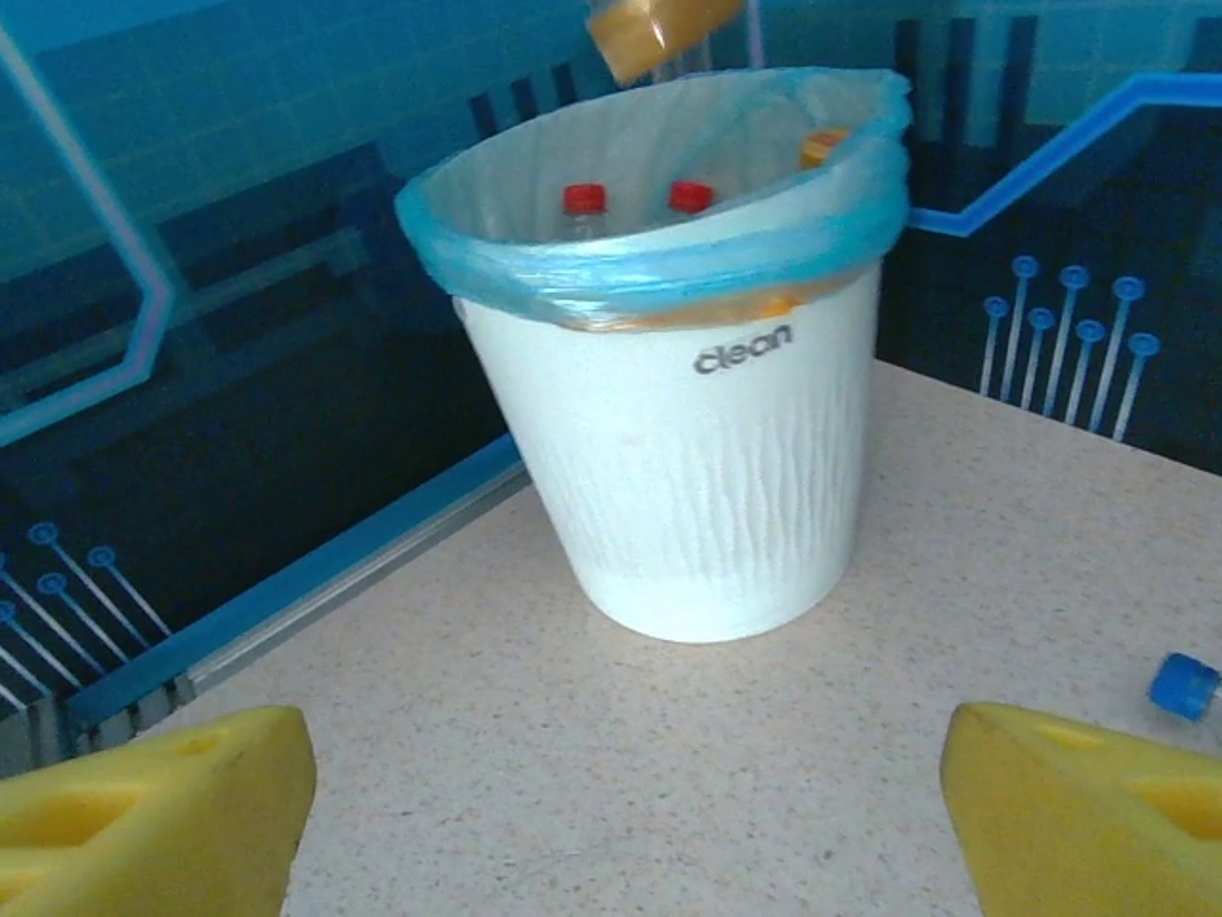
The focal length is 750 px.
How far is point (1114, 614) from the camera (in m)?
0.463
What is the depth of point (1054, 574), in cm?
49.5
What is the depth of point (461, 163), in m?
0.463
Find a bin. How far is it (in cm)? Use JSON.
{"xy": [694, 444], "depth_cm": 38.8}
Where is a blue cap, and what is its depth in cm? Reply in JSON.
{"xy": [1186, 682], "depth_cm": 37.9}
